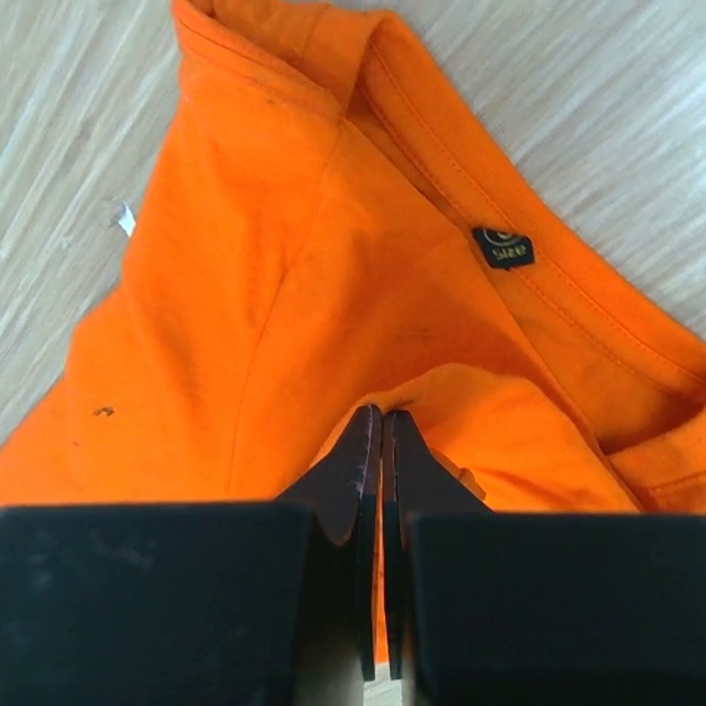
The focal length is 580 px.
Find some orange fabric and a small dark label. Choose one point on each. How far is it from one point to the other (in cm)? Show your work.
Orange fabric: pixel (308, 278), depth: about 19.7 cm
Small dark label: pixel (506, 250), depth: about 18.1 cm
Difference across the image: about 6.5 cm
Depth difference = 19.7 - 18.1 = 1.6 cm
Total distance = sqrt(difference across the image^2 + depth difference^2) = sqrt(6.5^2 + 1.6^2) = 6.7 cm
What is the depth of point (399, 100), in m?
0.18
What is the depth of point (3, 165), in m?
0.24
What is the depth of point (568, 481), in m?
0.18
